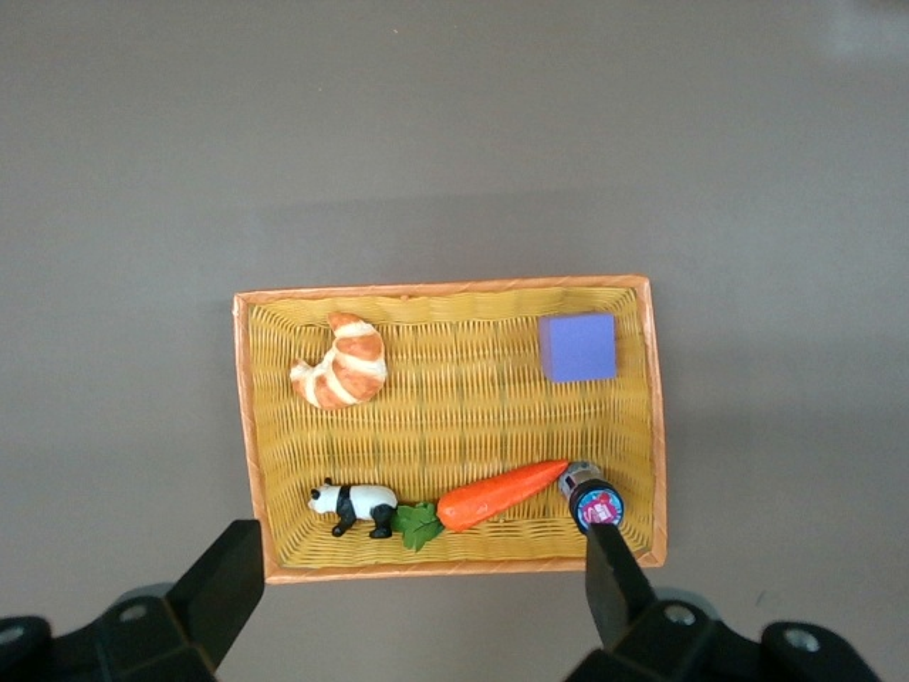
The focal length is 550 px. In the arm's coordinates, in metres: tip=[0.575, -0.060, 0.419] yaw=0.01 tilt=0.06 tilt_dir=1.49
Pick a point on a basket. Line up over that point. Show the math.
Basket: at (469, 411)
Where the gripper would land: (448, 396)
Offset right in the picture ≈ 0.022 m
Offset up in the picture ≈ -0.016 m
Picture right, in the arm's axes = (cos(yaw), sin(yaw)) = (cos(0.01), sin(0.01)) = (1.000, 0.010)
Picture up, in the arm's axes = (-sin(yaw), cos(yaw)) = (-0.010, 1.000)
Move = offset right × picture right + offset up × picture up = 0.022 × (1.000, 0.010) + (-0.016) × (-0.010, 1.000) = (0.022, -0.016) m
Target = tip + move = (0.575, -0.060) + (0.022, -0.016) = (0.597, -0.076) m
Distance to move = √(0.022² + (-0.016)²) = 0.027 m
Already lined up (within 0.02 m)? 0.027 ≥ 0.02, so no
